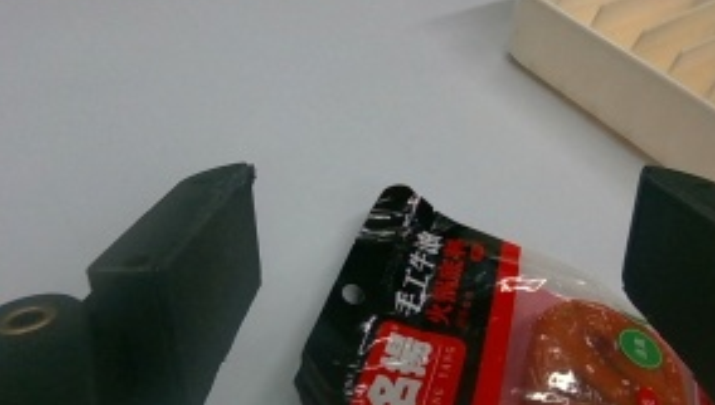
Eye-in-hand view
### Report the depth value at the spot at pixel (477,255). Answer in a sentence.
Seen from the camera, the spot at pixel (477,255) lies at a depth of 22.5 centimeters.

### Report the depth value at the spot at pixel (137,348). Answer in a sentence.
Seen from the camera, the spot at pixel (137,348) lies at a depth of 7.6 centimeters.

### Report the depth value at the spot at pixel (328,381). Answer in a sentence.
Seen from the camera, the spot at pixel (328,381) lies at a depth of 17.5 centimeters.

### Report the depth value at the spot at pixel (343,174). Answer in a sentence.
Seen from the camera, the spot at pixel (343,174) lies at a depth of 26.5 centimeters.

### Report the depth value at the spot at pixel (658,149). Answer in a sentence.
Seen from the camera, the spot at pixel (658,149) lies at a depth of 28.9 centimeters.

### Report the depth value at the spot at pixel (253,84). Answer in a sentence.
Seen from the camera, the spot at pixel (253,84) lies at a depth of 30.5 centimeters.

